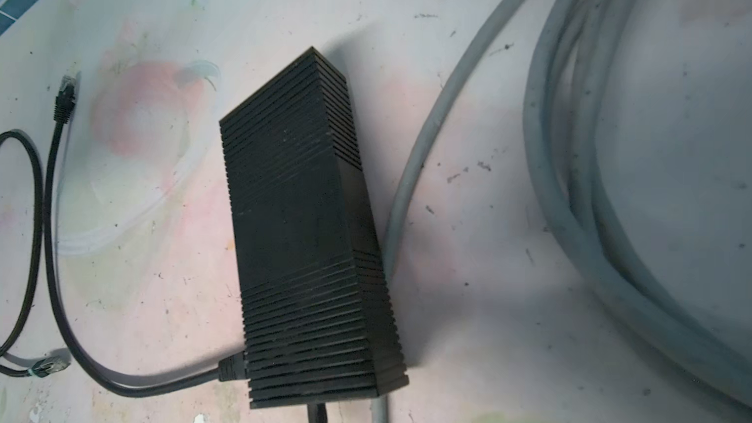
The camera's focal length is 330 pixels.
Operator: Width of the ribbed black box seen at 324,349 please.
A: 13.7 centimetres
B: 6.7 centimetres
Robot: B: 6.7 centimetres
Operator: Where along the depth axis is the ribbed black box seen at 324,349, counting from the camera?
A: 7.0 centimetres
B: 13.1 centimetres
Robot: B: 13.1 centimetres
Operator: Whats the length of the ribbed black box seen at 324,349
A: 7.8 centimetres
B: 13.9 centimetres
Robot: B: 13.9 centimetres
